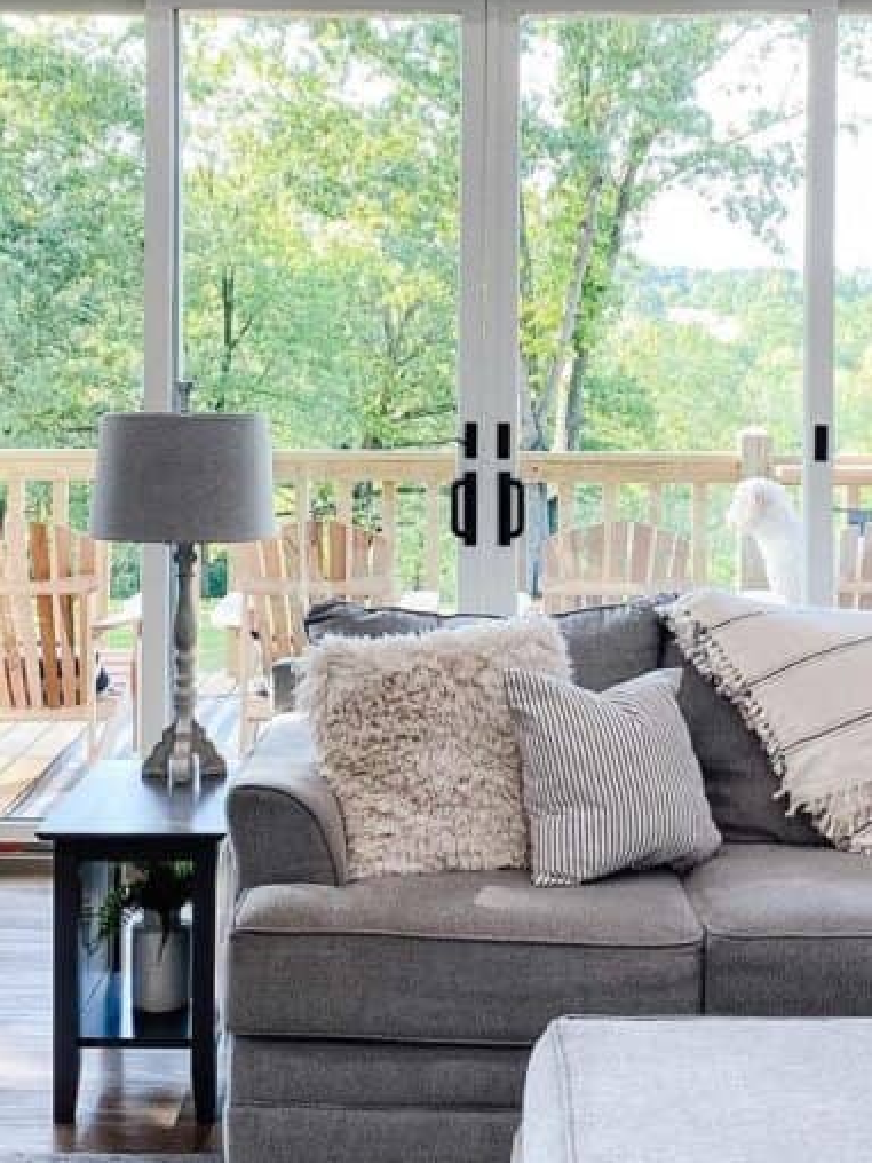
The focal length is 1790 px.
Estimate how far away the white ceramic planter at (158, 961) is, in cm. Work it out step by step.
Edges: (154, 917), (154, 1018)
True size ≈ 17.4 cm
Size in pixels = 1018 - 917 = 101 px
Distance from the camera = focal length * true size / size in pixels = 1790 * 17.4 / 101 = 308.4 cm
